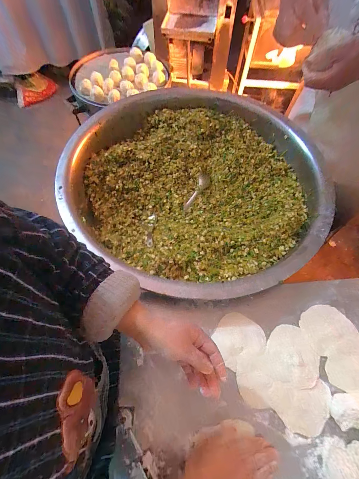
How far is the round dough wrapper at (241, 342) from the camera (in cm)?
45.7
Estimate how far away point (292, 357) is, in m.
0.434
